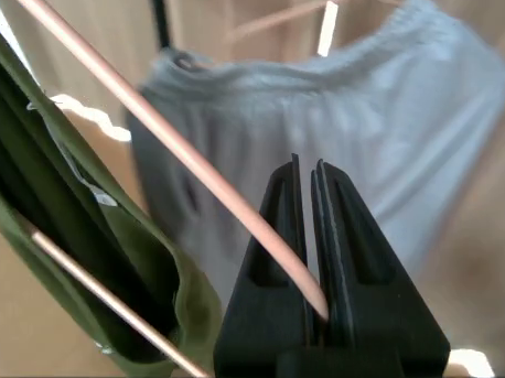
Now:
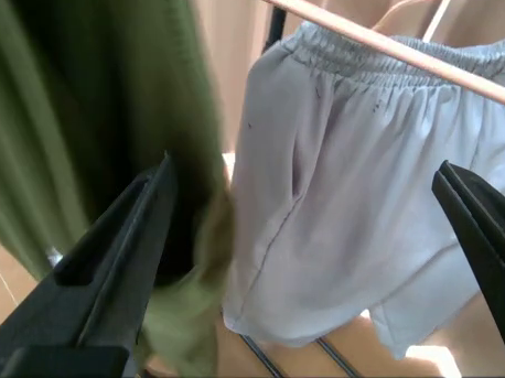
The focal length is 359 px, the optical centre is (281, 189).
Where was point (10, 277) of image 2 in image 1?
out of view
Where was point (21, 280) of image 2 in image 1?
out of view
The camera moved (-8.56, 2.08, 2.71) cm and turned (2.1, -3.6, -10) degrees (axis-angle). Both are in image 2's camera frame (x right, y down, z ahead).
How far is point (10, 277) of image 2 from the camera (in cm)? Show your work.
Same point in image 1: out of view, so can't triangulate
Depth by eye ≈ 103.7 cm
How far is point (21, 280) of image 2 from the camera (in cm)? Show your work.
Same point in image 1: out of view, so can't triangulate
Depth by eye ≈ 103.5 cm
